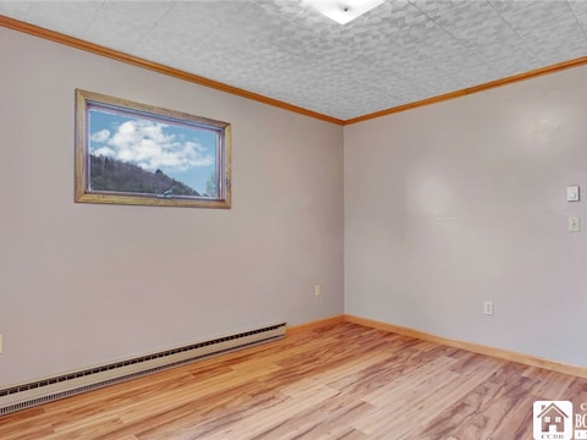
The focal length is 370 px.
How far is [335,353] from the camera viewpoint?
3329 millimetres

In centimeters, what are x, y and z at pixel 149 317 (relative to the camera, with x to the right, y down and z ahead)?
(-113, 76, 288)

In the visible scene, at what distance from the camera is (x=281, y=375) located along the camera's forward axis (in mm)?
2839

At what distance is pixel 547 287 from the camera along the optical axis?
2976mm

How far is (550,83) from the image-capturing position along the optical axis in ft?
9.65

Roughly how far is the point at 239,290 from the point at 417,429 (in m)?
1.92

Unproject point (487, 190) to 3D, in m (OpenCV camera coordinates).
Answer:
(1.78, -0.28, 3.34)

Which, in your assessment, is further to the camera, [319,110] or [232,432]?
[319,110]

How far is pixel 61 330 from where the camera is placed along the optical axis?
248 centimetres

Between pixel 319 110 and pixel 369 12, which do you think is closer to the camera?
pixel 369 12

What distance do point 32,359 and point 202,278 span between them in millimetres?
1277

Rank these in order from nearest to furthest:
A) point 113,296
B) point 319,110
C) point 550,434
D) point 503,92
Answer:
point 550,434 → point 113,296 → point 503,92 → point 319,110

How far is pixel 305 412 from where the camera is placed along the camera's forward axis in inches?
89.9

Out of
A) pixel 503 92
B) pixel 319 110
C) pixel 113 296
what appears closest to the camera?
pixel 113 296

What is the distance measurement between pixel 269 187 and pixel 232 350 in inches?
63.3

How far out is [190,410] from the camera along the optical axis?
7.63 ft

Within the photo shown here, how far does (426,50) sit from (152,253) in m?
2.58

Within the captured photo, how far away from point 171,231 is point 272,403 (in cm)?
154

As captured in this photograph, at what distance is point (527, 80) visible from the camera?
3.06m

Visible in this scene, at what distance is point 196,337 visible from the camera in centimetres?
314

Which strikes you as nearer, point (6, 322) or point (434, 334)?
point (6, 322)

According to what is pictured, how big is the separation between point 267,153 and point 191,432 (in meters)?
2.53

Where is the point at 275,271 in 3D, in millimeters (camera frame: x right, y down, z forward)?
(-184, 540, 3802)
